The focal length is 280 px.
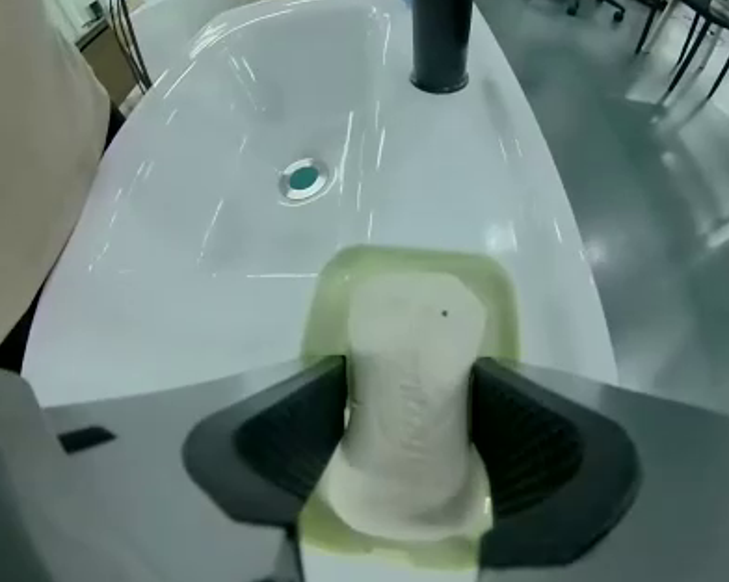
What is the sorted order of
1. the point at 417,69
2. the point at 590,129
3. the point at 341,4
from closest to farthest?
the point at 417,69, the point at 341,4, the point at 590,129

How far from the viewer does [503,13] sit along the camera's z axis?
954 millimetres

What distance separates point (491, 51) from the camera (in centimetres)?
16.7

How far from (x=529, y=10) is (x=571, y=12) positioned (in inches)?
12.04

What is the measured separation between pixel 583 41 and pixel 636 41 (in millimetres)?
460

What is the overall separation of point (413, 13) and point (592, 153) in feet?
3.02

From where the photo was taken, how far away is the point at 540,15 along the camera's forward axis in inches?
35.43

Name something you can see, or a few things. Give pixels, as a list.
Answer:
- round drain [302, 179]
- light green dish [339, 283]
- white sink [207, 127]

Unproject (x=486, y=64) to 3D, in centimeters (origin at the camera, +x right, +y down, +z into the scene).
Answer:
(9.6, -18.0, 16.3)

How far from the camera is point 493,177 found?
133mm

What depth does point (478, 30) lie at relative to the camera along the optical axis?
18.0 centimetres

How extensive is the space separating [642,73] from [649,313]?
123.9cm

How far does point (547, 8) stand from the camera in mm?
910

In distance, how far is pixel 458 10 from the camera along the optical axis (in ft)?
0.35

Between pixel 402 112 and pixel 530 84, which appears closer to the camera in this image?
pixel 402 112

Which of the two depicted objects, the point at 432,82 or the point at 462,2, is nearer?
the point at 462,2

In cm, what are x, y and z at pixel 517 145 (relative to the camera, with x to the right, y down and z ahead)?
(9.1, -8.3, 13.4)

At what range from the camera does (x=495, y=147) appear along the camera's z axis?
13.7 centimetres
